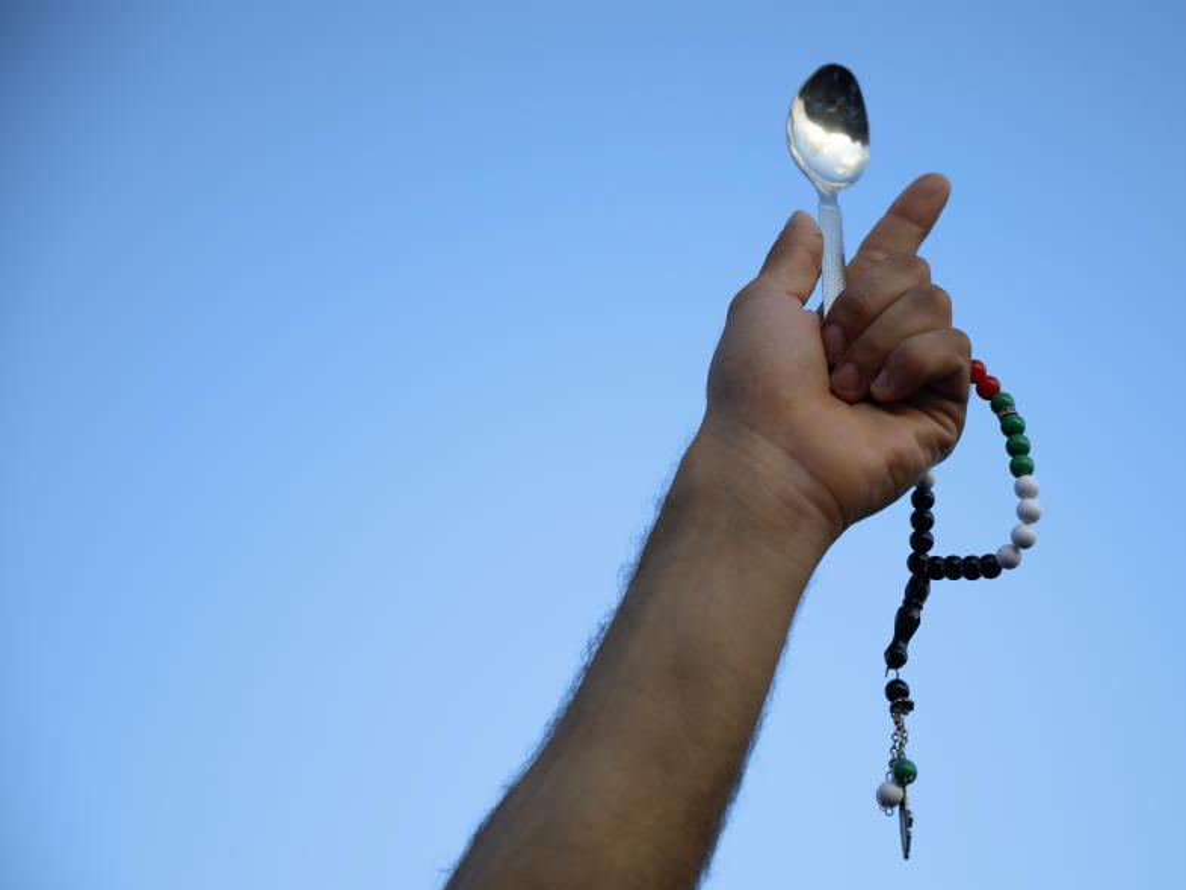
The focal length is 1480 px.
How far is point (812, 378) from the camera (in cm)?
62.8
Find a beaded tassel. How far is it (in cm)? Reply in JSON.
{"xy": [949, 568], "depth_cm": 70.1}
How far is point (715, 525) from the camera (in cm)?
58.4
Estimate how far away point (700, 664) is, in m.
0.536
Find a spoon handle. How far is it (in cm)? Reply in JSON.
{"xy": [830, 251], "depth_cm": 66.6}
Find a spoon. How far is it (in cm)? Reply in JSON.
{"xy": [828, 157], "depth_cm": 69.4}
